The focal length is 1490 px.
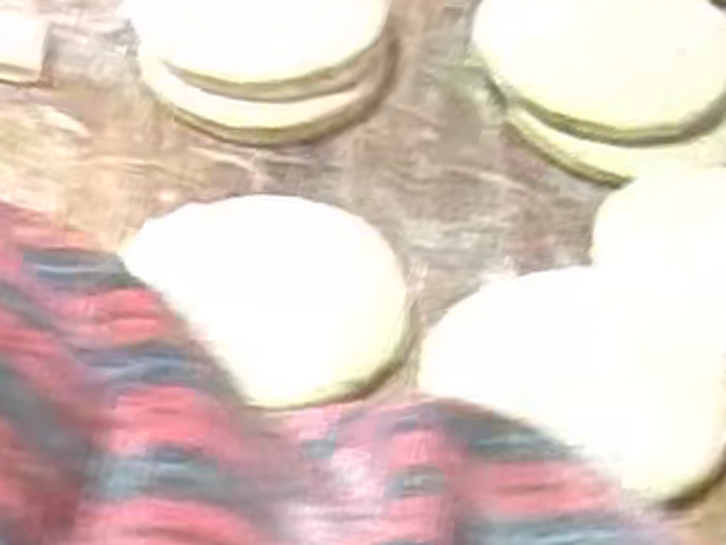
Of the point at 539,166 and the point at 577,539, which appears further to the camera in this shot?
the point at 539,166

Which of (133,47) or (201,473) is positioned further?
(133,47)

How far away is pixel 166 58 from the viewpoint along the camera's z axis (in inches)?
18.61

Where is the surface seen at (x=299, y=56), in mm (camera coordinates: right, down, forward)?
(-20, -67, 463)

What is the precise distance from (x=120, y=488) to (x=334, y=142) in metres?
0.267

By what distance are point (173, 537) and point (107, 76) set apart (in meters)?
0.294

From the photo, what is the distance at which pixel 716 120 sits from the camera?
459 mm

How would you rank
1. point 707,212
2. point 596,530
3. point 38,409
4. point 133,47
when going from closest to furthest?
point 38,409, point 596,530, point 707,212, point 133,47

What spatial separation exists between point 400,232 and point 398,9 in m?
0.093

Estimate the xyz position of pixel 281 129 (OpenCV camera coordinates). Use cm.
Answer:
(-2.6, -4.5, 46.6)

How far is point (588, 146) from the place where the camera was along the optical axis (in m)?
0.453

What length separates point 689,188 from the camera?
44.4 centimetres

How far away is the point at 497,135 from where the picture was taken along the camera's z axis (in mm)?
465

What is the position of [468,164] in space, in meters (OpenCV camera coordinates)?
(0.032, -0.033, 0.460)

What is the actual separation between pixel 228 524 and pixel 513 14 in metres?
0.311

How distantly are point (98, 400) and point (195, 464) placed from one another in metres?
0.019

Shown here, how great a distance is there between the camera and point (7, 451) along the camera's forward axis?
0.665 ft

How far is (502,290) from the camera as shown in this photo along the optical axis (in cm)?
42.0

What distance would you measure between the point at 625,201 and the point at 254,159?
0.370 ft

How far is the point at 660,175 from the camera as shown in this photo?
45.0 cm

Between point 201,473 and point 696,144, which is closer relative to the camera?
point 201,473

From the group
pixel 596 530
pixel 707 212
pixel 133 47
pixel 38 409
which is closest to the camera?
pixel 38 409

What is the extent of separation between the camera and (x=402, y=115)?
1.565ft
